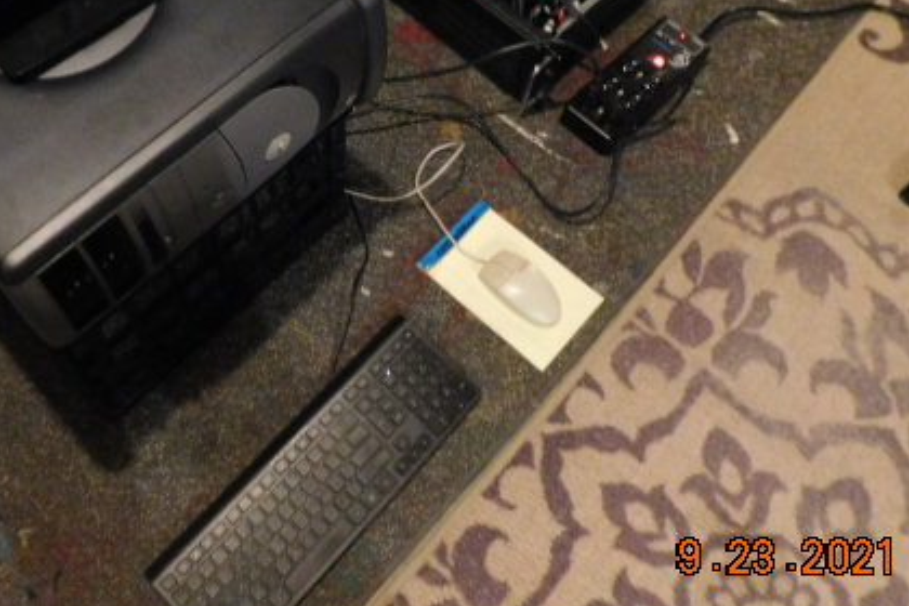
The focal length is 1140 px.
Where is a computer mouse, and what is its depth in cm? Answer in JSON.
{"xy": [522, 286], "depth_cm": 128.5}
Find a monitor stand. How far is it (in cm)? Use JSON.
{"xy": [81, 3], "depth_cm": 100.7}
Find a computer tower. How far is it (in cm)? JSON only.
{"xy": [161, 152], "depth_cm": 95.8}
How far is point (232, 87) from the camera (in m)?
0.984
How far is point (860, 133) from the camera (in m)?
1.495
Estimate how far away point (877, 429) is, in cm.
132.3
